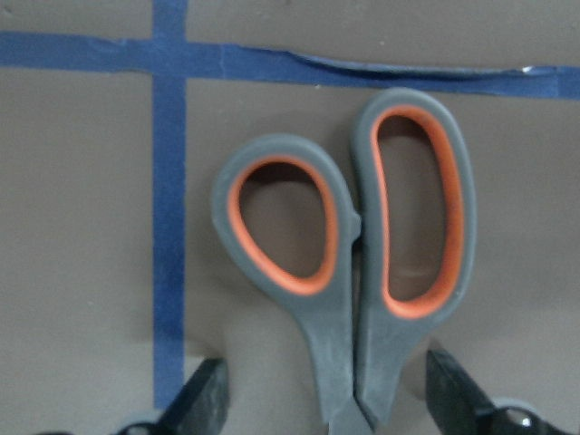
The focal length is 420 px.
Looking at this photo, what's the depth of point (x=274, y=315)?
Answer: 5.5 inches.
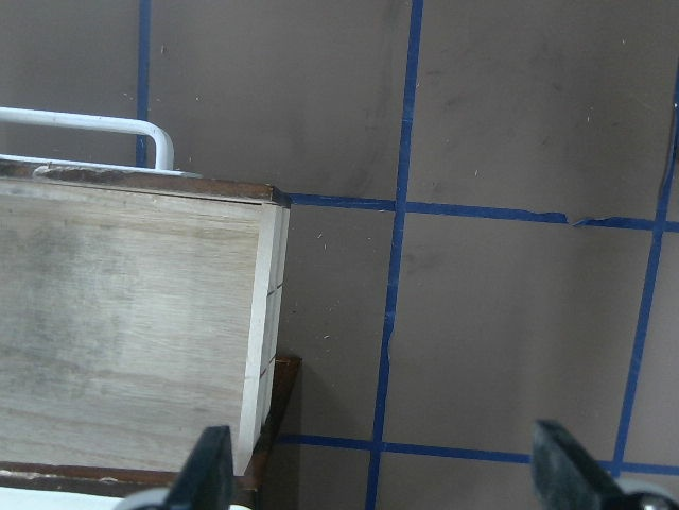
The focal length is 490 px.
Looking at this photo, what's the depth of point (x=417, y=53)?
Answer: 17.3 inches.
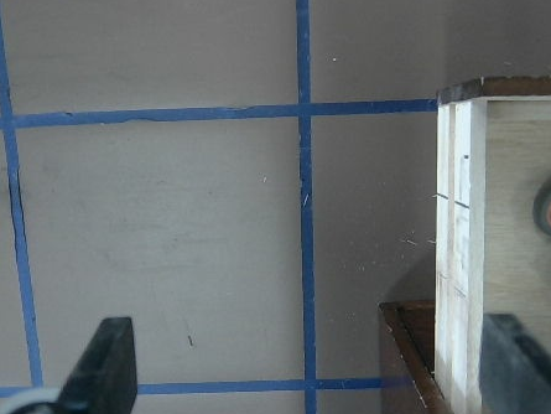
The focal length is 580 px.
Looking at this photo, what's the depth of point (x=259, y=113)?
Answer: 17.9 inches.
